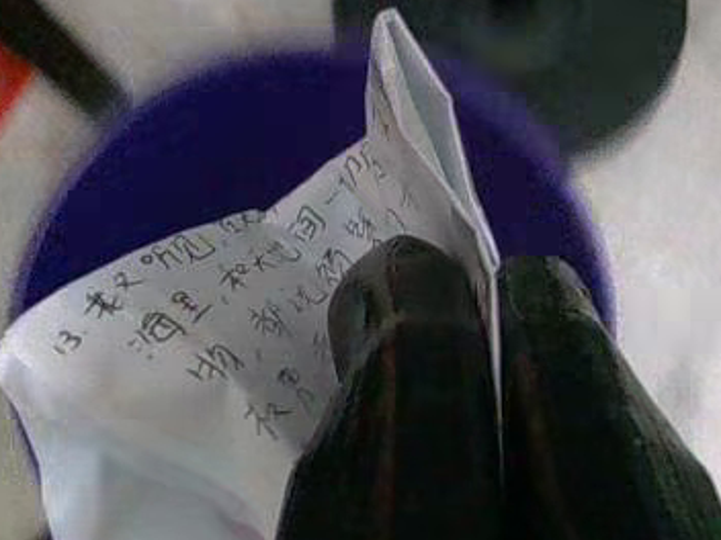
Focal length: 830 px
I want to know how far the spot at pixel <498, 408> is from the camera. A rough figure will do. It's 7 cm away.
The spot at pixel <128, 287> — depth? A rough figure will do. Maybe 11 cm.
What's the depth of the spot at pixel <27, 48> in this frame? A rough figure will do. Somewhere near 55 cm.
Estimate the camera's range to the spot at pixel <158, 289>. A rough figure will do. Close to 12 cm.
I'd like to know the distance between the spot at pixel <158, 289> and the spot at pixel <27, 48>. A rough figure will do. Approximately 50 cm.
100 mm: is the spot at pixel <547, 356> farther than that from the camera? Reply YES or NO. NO.
